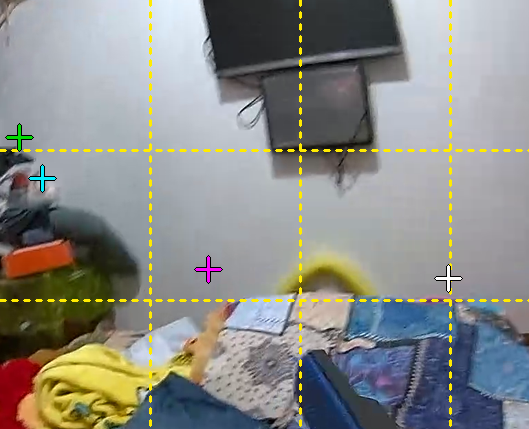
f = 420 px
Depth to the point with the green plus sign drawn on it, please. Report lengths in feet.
6.4 feet

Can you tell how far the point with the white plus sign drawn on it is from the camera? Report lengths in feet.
5.2 feet

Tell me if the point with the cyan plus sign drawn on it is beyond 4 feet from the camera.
yes

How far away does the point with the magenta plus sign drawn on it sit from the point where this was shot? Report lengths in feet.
5.9 feet

